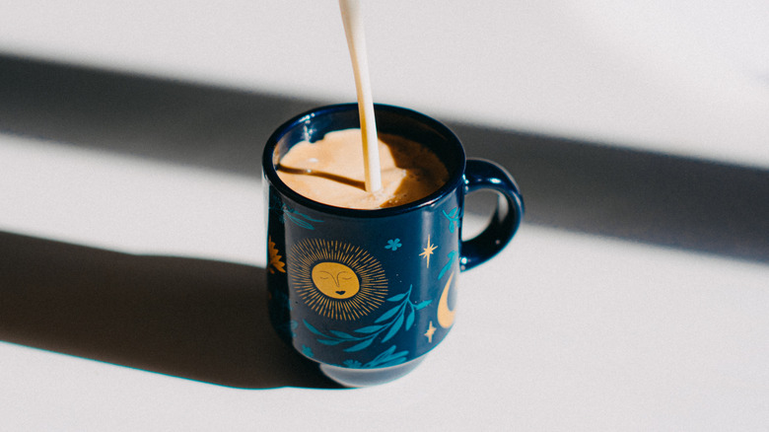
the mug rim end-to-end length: 8 cm
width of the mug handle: 3 cm
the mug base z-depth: 50 cm
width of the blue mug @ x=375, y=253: 9 cm
